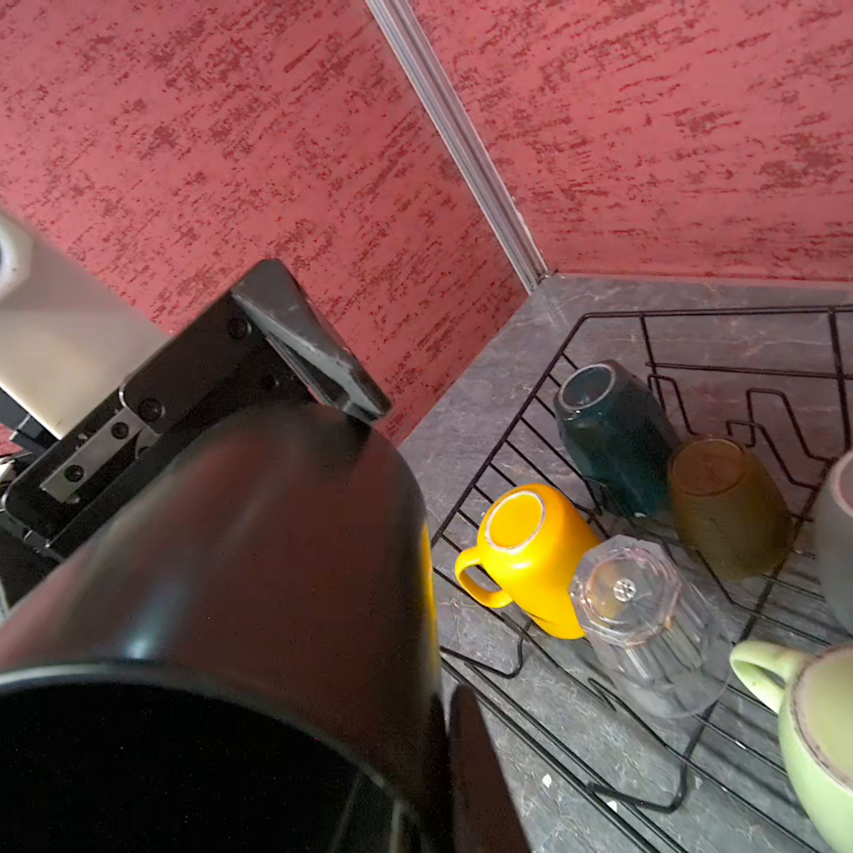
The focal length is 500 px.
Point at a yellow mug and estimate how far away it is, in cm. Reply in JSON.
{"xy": [535, 534], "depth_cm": 35.5}
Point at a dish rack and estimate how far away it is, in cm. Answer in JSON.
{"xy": [684, 782], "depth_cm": 32.3}
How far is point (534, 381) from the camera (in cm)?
67.8
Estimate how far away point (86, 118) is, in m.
0.555
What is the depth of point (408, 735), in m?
0.067
